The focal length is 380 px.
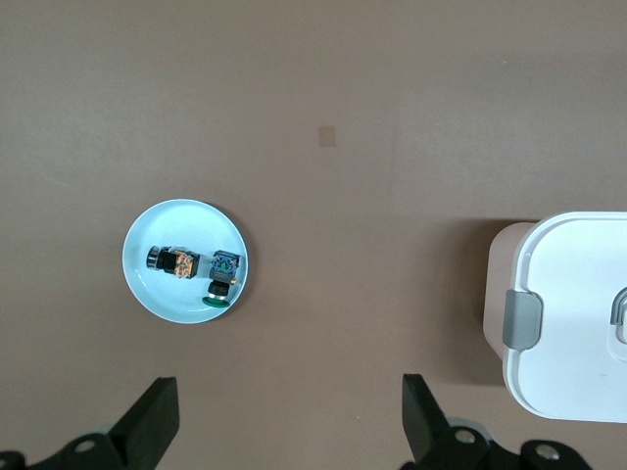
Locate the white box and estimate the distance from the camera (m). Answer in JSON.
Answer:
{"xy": [573, 324], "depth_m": 0.414}

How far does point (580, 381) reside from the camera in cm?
42.2

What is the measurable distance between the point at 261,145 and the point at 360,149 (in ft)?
0.467

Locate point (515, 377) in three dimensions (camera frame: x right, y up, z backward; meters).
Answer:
(0.224, -0.156, -0.424)

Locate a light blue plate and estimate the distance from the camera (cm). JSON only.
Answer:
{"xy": [148, 228], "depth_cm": 56.4}

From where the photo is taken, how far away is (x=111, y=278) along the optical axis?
0.579 metres

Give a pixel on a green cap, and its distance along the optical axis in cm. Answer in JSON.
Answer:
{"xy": [222, 275], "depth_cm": 54.0}

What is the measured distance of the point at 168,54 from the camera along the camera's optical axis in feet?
1.759

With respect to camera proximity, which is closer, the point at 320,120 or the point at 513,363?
the point at 513,363

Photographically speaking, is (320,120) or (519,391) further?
(320,120)

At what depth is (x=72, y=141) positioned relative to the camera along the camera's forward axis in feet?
1.822

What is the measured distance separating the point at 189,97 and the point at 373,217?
0.317 metres

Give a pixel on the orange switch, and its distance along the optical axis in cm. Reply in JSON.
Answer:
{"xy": [174, 262], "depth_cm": 53.9}

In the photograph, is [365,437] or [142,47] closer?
[142,47]

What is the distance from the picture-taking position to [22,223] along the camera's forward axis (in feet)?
1.879

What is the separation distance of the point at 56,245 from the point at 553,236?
0.673m

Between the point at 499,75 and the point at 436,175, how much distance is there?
6.34 inches

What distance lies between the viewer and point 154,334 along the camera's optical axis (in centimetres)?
58.8

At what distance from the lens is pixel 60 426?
0.611m

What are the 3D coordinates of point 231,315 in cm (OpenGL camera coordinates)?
(-13.0, -11.7, -58.0)

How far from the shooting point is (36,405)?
0.608 metres
